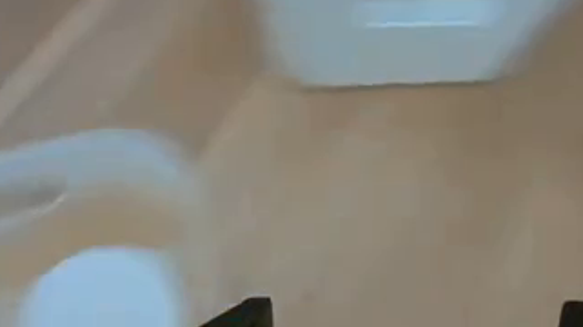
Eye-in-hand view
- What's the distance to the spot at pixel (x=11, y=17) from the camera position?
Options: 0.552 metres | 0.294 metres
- 0.294 metres
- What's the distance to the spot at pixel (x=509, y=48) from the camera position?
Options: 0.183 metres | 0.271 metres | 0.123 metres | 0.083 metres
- 0.271 metres
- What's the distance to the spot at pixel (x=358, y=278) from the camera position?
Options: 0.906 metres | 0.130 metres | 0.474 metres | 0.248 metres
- 0.248 metres
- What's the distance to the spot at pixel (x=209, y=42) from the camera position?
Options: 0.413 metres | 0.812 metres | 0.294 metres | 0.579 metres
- 0.294 metres
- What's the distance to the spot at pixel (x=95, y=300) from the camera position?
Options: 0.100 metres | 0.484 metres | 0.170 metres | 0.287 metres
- 0.170 metres
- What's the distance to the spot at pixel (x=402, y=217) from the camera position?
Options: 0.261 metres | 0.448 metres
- 0.261 metres
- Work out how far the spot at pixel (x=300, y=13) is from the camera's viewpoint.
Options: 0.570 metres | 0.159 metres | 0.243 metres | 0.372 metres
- 0.243 metres
